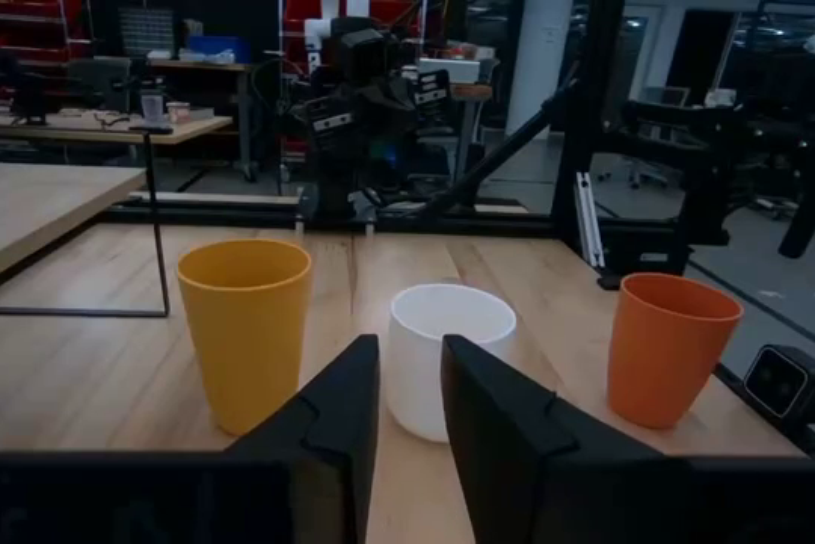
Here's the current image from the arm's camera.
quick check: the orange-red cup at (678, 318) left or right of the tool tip right
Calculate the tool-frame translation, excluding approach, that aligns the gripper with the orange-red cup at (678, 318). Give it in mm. 193 right; 82 down
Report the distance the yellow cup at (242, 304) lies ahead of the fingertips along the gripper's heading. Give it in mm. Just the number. 167
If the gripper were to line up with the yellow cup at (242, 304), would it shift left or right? left
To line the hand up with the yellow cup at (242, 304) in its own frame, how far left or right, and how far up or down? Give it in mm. 89 left; 58 down
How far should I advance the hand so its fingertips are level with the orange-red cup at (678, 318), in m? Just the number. 0.200
